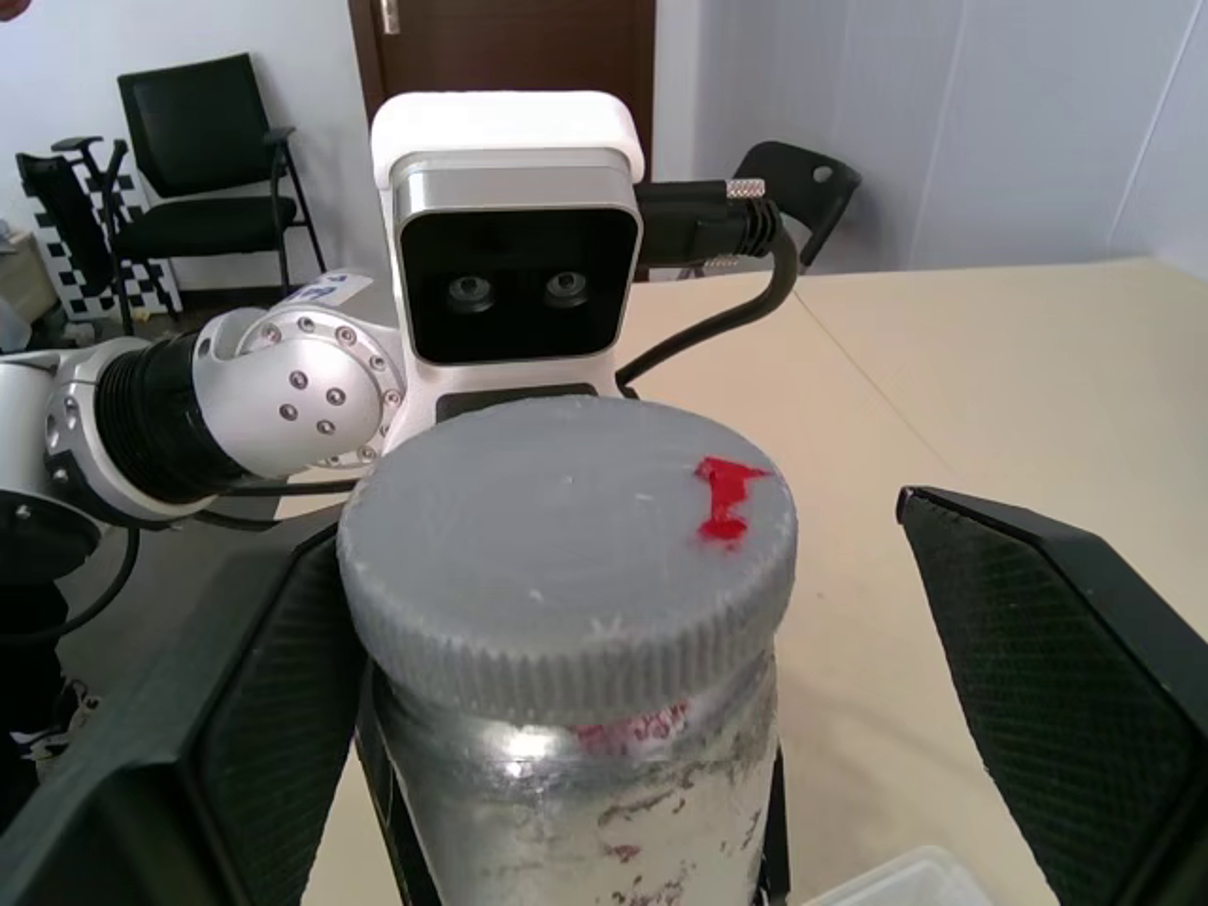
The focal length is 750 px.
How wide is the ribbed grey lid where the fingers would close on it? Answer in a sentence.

It's about 0.044 meters across.

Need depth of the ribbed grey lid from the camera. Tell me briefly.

Somewhere near 0.069 meters.

